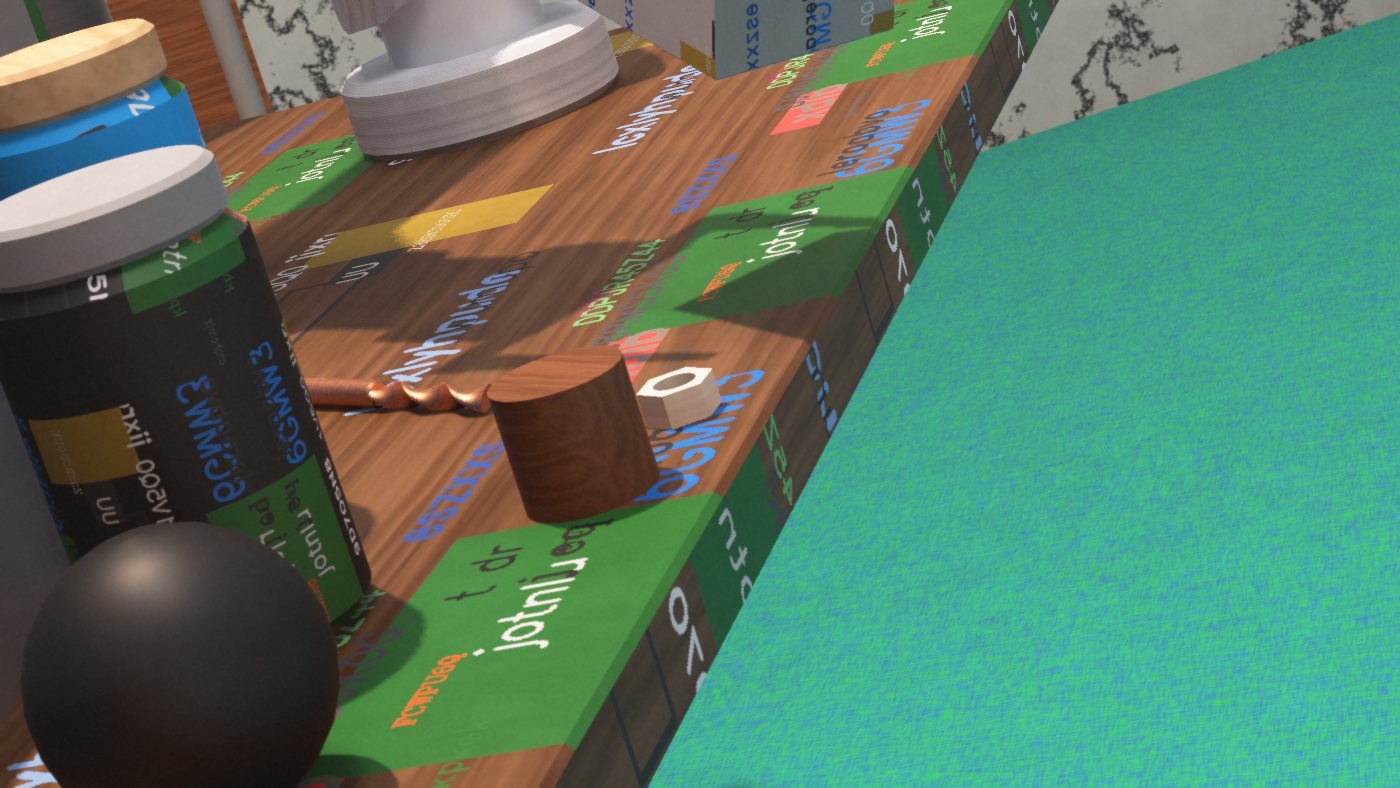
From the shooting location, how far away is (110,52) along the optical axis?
0.751m

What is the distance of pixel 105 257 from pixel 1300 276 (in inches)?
113.22

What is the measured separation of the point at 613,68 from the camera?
127.8cm

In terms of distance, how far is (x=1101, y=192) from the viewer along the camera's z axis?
13.127ft

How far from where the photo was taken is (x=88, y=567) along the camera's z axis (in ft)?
1.951

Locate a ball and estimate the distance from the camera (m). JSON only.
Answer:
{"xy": [180, 665], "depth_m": 0.578}

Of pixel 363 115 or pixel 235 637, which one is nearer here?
pixel 235 637

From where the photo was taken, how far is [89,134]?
0.749m

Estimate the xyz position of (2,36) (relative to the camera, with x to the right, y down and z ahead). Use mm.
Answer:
(-205, -105, 844)

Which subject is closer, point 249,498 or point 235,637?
point 235,637

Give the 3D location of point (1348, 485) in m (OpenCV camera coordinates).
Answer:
(0.627, 0.088, 2.774)

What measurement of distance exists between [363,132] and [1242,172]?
2.778 m

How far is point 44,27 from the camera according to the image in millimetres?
1198

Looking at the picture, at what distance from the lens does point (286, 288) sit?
42.76 inches

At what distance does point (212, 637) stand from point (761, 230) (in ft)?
1.357

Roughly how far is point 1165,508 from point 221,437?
2.251 m

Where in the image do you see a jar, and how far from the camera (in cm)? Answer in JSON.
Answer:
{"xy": [164, 369], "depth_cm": 67.0}

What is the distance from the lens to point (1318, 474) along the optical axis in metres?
2.821

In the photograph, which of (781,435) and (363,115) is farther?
(363,115)
